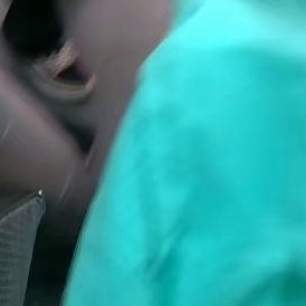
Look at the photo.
Of the point at (21, 19) and the point at (37, 133), the camera is closer to the point at (37, 133).
The camera depth at the point at (73, 174) is 45 cm.
The photo places the point at (32, 72) at a depth of 97 cm.
The camera depth at the point at (11, 224) is 9 cm.
Along the viewing axis, the point at (48, 81) lies beyond the point at (55, 179) by 55 cm.
Taking depth into account, the point at (48, 81) and the point at (55, 179) are 59 cm apart.
